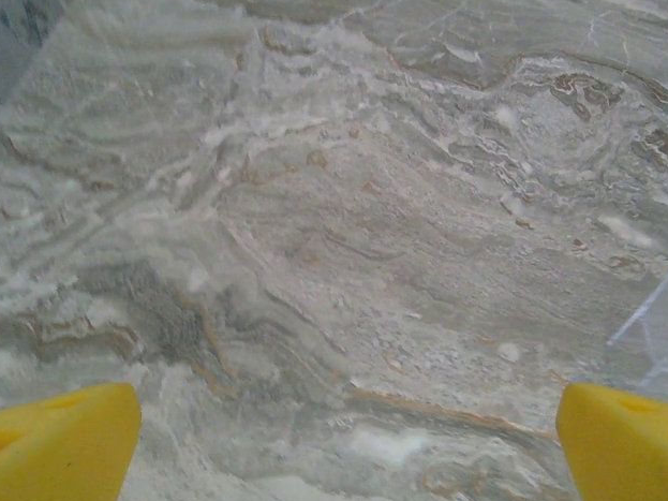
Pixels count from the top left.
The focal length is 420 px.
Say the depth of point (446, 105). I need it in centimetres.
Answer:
Approx. 30 cm
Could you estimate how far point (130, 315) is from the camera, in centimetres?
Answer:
Approx. 23 cm
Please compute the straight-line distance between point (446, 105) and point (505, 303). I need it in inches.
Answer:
Approx. 6 in
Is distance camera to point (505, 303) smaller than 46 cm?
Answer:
Yes
